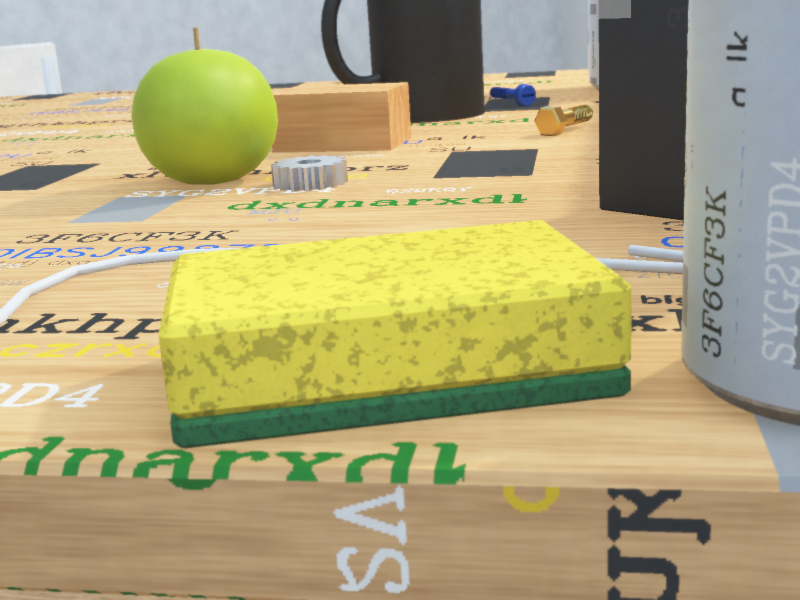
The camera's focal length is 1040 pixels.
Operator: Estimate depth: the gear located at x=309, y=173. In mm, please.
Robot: about 464 millimeters
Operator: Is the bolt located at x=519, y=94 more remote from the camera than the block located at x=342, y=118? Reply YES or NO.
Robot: YES
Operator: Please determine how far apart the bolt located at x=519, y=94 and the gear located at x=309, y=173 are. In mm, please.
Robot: about 290 millimeters
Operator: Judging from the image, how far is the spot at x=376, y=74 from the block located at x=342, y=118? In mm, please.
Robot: about 122 millimeters
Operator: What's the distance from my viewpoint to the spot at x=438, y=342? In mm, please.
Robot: about 208 millimeters
